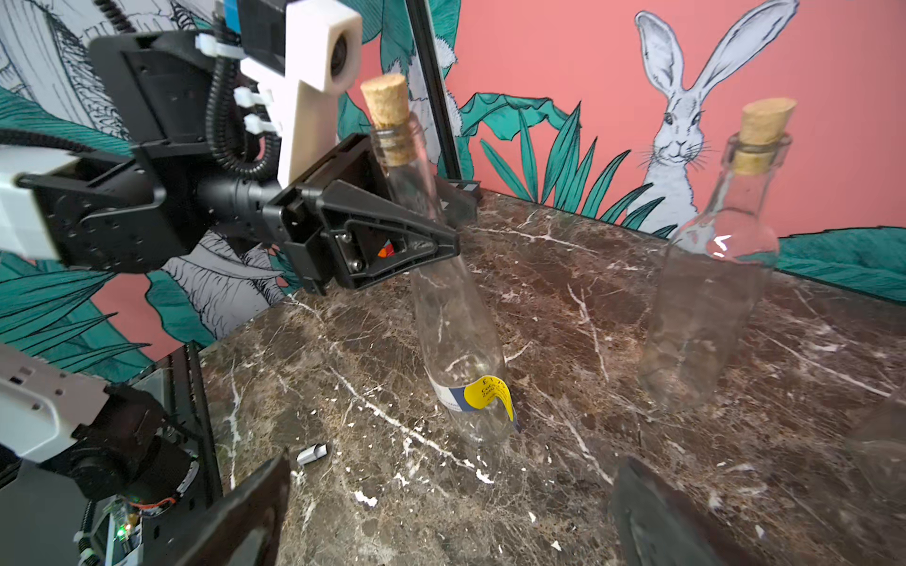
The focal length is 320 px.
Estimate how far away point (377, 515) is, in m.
0.338
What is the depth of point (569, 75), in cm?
54.0
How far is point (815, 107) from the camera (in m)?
0.359
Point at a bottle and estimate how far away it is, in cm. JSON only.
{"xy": [722, 250], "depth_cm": 21.9}
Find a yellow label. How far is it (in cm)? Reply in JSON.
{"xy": [489, 387], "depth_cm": 27.0}
